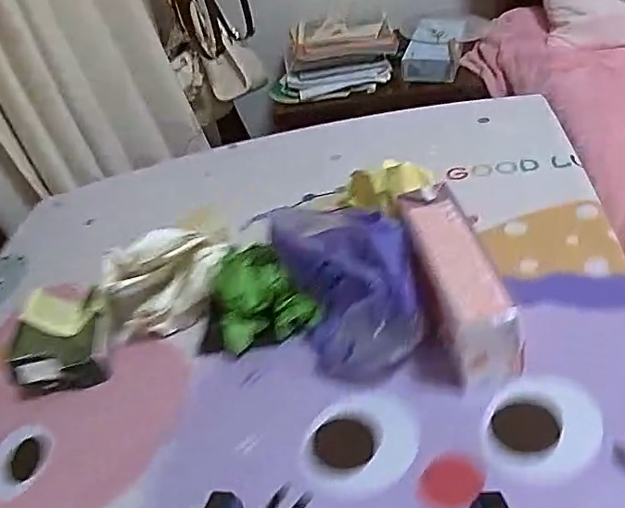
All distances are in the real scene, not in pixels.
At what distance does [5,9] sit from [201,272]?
0.557 m

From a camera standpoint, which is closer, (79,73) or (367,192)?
(367,192)

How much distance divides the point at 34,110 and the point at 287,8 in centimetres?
81.2

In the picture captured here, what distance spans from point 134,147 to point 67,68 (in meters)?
0.196

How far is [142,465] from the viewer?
1.077 ft

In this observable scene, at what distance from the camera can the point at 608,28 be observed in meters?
0.942

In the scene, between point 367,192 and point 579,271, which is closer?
point 579,271

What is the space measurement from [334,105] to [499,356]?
3.040 feet

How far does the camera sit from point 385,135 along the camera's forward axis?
572 mm

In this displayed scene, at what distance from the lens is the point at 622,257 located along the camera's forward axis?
0.352 metres

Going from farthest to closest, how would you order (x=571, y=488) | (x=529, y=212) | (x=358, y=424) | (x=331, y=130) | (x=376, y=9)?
1. (x=376, y=9)
2. (x=331, y=130)
3. (x=529, y=212)
4. (x=358, y=424)
5. (x=571, y=488)

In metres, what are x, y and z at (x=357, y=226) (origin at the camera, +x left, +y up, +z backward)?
(-0.028, 0.018, -0.361)

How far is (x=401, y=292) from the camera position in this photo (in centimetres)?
31.2

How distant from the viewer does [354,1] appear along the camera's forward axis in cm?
133.4

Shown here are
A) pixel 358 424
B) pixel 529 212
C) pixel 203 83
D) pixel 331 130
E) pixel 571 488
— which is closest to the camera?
pixel 571 488

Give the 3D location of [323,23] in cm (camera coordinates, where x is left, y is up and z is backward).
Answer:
(-1.7, 55.0, -127.1)

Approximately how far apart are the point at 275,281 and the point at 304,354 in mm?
51

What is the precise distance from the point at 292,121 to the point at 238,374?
2.913ft

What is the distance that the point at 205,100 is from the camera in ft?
3.742

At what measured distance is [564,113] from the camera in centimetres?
79.5

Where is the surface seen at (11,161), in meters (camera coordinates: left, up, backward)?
(0.439, 0.151, -0.747)

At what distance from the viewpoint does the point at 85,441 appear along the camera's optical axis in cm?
35.9

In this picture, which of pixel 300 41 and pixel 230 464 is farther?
pixel 300 41
